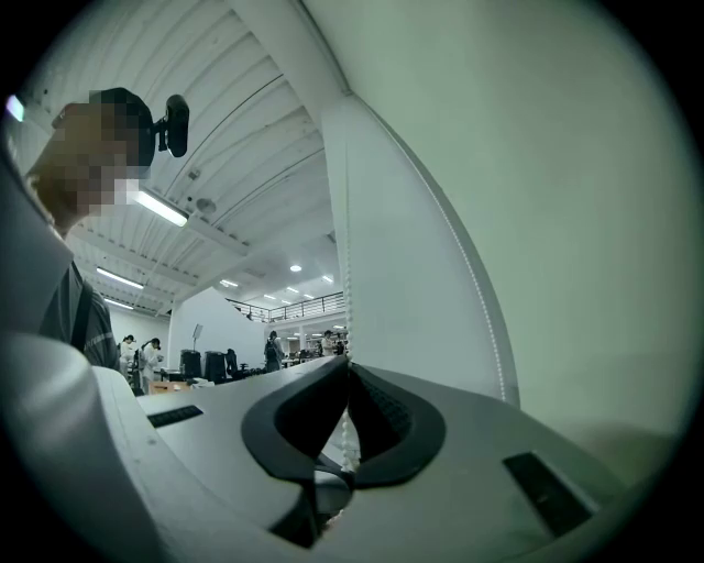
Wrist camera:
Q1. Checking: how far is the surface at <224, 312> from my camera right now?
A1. approx. 395.1 cm

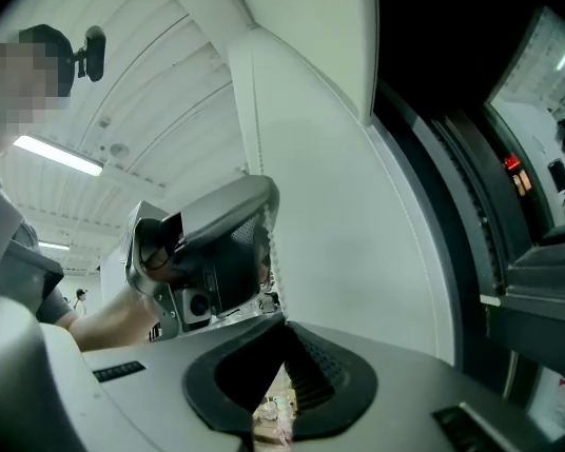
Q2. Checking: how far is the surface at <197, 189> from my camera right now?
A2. approx. 190.8 cm

